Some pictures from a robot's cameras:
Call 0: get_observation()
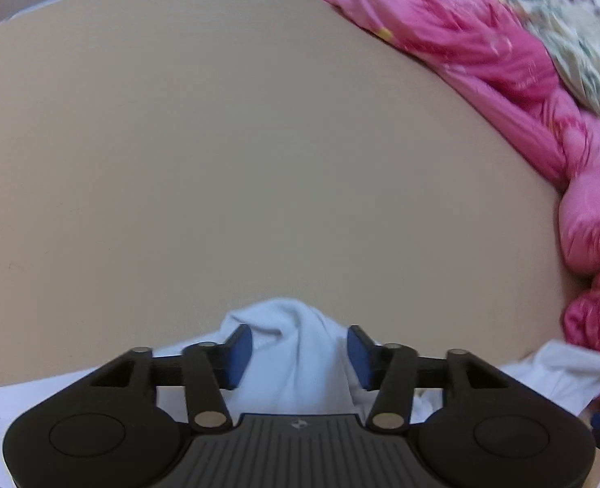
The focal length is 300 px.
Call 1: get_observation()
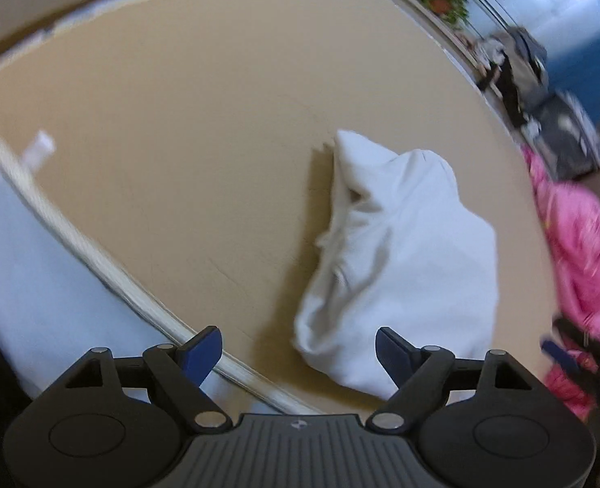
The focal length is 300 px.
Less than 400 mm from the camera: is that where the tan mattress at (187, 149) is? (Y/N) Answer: Y
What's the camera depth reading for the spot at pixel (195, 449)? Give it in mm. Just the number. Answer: 48
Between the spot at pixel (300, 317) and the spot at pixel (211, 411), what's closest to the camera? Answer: spot at pixel (211, 411)
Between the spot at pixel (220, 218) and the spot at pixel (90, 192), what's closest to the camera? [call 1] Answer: spot at pixel (90, 192)
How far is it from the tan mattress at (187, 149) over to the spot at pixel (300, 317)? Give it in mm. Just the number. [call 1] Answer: 140
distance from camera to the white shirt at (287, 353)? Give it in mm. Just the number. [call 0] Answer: 149
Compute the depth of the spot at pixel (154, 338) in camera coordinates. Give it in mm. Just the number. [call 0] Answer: 142
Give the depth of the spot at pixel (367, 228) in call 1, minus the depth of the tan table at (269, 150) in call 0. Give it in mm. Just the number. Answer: -32
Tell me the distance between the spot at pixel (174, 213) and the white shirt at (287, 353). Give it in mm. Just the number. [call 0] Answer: 114
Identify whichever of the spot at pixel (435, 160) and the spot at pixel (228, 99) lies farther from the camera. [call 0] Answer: spot at pixel (435, 160)
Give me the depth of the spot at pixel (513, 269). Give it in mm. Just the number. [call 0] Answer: 267
